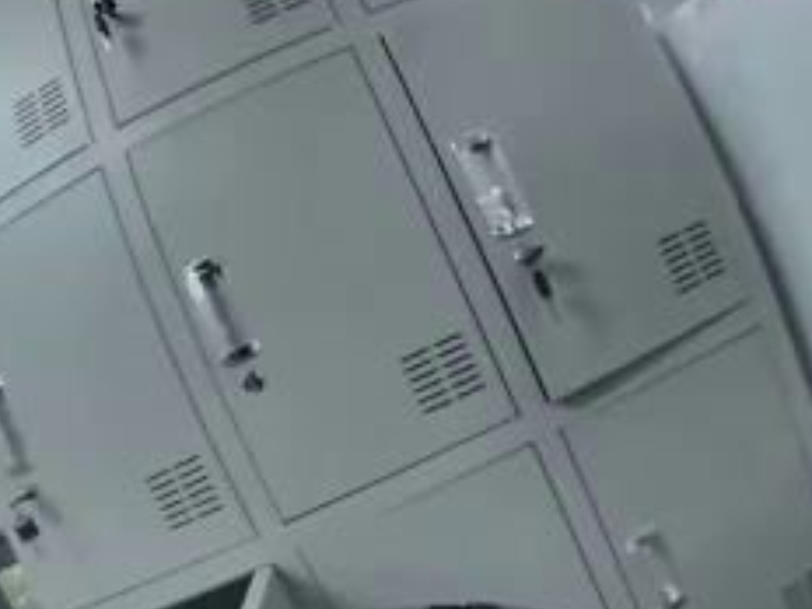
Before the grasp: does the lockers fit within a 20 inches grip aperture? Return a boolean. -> True
